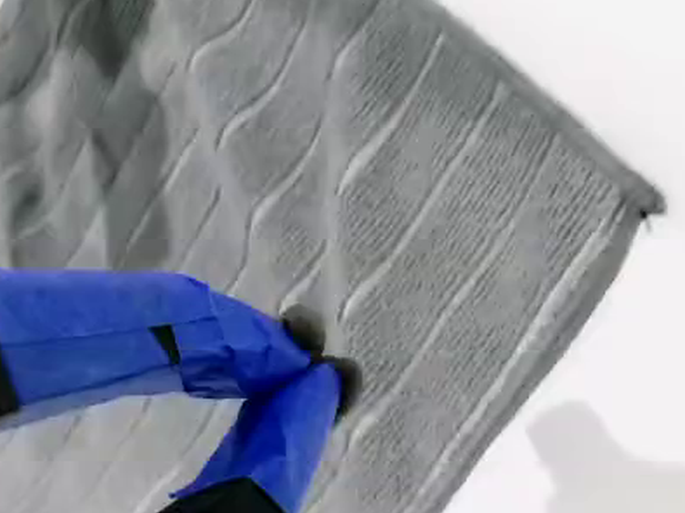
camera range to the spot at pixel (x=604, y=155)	18.2cm.
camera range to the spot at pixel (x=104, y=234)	32.9cm.
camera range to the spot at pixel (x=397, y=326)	23.3cm.
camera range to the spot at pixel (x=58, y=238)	35.4cm.
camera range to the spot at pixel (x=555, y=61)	18.8cm.
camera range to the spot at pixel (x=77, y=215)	34.5cm.
